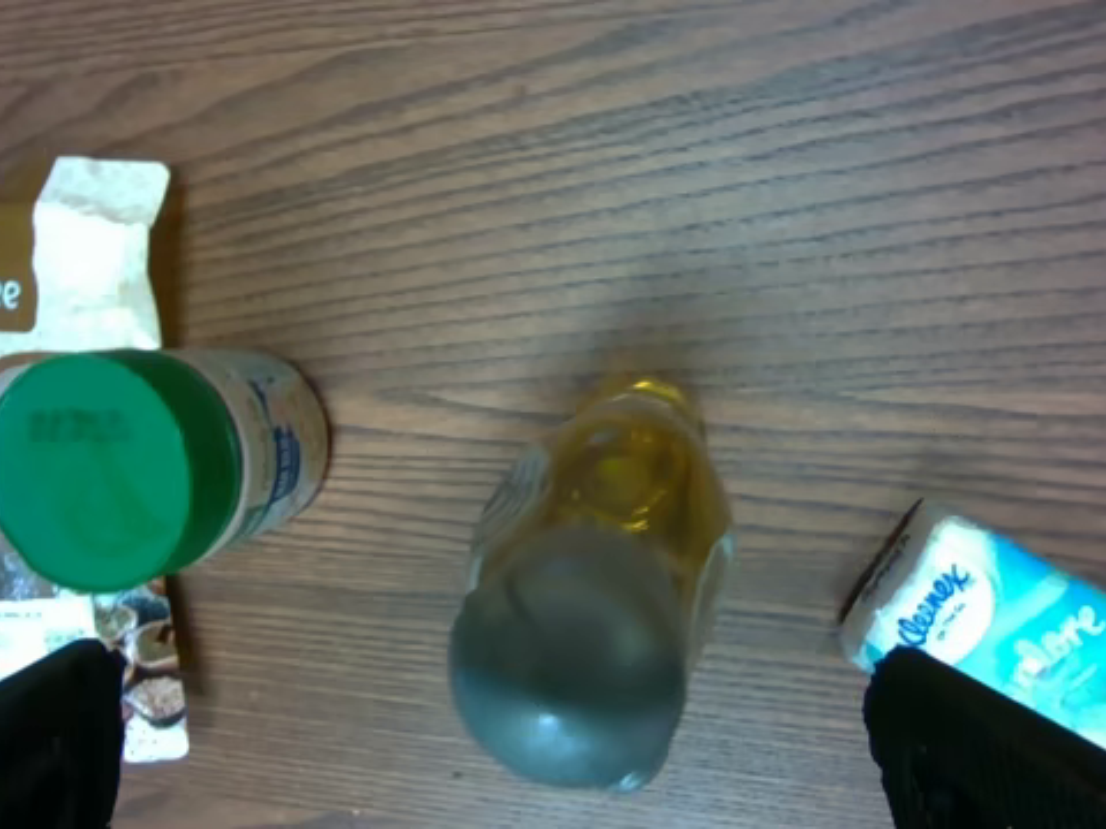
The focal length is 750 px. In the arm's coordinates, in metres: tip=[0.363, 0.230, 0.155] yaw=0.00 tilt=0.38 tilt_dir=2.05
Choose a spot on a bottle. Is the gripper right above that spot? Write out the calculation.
Bottle: pixel (604, 549)
Where the gripper would land: (512, 685)
Gap right in the image ≈ 0.011 m
Gap up in the image ≈ 0.015 m
Image right, in the arm's axes = (cos(yaw), sin(yaw)) = (cos(0.00), sin(0.00)) = (1.000, 0.000)
Image up, in the arm's axes = (-sin(yaw), cos(yaw)) = (0.000, 1.000)
Move = gap right * image right + gap up * image up = 0.011 * (1.000, 0.000) + 0.015 * (0.000, 1.000) = (0.011, 0.015) m
New position = tip + move = (0.363, 0.230) + (0.011, 0.015) = (0.374, 0.245) m
Distance to move = sqrt(0.011^2 + 0.015^2) = 0.019 m
Lined up (within 0.02 m)? 0.019 < 0.02, so yes
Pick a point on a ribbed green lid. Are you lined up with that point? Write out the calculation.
Ribbed green lid: pixel (114, 464)
Where the gripper would land: (512, 685)
Gap right in the image ≈ -0.122 m
Gap up in the image ≈ 0.010 m
Image right, in the arm's axes = (cos(yaw), sin(yaw)) = (cos(0.00), sin(0.00)) = (1.000, 0.000)
Image up, in the arm's axes = (-sin(yaw), cos(yaw)) = (0.000, 1.000)
Move = gap right * image right + gap up * image up = -0.122 * (1.000, 0.000) + 0.010 * (0.000, 1.000) = (-0.122, 0.010) m
New position = tip + move = (0.363, 0.230) + (-0.122, 0.010) = (0.241, 0.240) m
Distance to move = sqrt((-0.122)^2 + 0.010^2) = 0.122 m
Lined up (within 0.02 m)? 0.122 >= 0.02, so no
